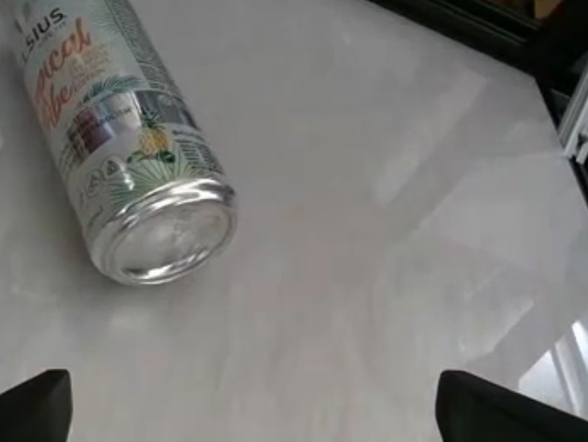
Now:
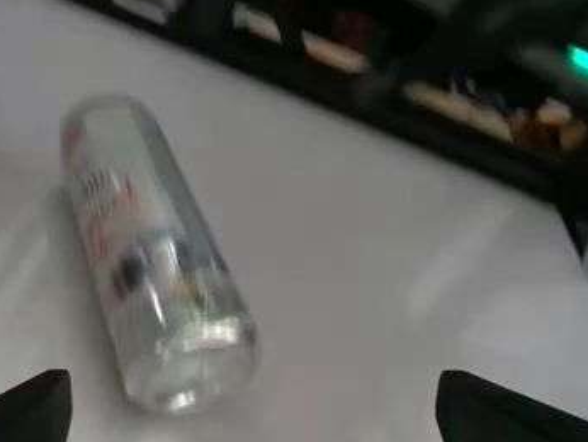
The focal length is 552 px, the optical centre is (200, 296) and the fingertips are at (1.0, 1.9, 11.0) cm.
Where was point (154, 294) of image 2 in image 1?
[117, 152]
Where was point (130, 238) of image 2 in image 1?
[85, 92]
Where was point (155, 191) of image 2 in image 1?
[111, 36]
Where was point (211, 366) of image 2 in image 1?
[185, 230]
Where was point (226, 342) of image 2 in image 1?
[202, 201]
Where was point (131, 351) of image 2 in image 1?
[95, 218]
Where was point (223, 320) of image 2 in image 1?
[197, 179]
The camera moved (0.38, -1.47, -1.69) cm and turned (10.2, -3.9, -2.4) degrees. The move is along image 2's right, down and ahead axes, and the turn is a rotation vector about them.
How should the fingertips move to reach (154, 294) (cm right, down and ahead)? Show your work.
Match in image 1: (117, 152)
Lens distortion: small
With the camera's turn undone = (117, 152) rotated by (-10.2, 3.9, 2.4) degrees = (161, 252)
Disparity in y = 252 − 294 = -42 px
Pixels from centre = 252 − 296 = -44 px
Depth = (focal length × move down − pixels from centre × move ahead) / disparity = (552 × (-1.47) − (-44) × (-1.69)) / (-42) = (-811.44 − 74.36) / (-42) = -885.8 / (-42) = 21.1 cm
Right of the camera = (x − centre x) × depth / focal length = (154 − 200) × 21.1 / 552 = -1.8 cm
Down from the camera = (y − centre y) × depth / focal length = (294 − 296) × 21.1 / 552 = -0.1 cm
Offset = (right, down, depth) − fingertips = (-1.8, -0.1, 21.1) − (1.0, 1.9, 11.0) = (-2.8, -2.0, 10.1) cm
Between the fingers? no
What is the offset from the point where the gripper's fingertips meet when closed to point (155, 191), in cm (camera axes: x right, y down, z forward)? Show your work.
Match in image 1: (111, 36)
Lens distortion: small
With the camera's turn undone = (111, 36) rotated by (-10.2, 3.9, 2.4) degrees = (162, 147)
Disparity in y = 147 − 191 = -44 px
Pixels from centre = 147 − 296 = -149 px
Depth = (focal length × move down − pixels from centre × move ahead) / disparity = (552 × (-1.47) − (-149) × (-1.69)) / (-44) = (-811.44 − 251.81) / (-44) = -1063.25 / (-44) = 24.2 cm
Right of the camera = (x − centre x) × depth / focal length = (155 − 200) × 24.2 / 552 = -2.0 cm
Down from the camera = (y − centre y) × depth / focal length = (191 − 296) × 24.2 / 552 = -4.6 cm
Offset = (right, down, depth) − fingertips = (-2.0, -4.6, 24.2) − (1.0, 1.9, 11.0) = (-3.0, -6.5, 13.2) cm
Between the fingers? no
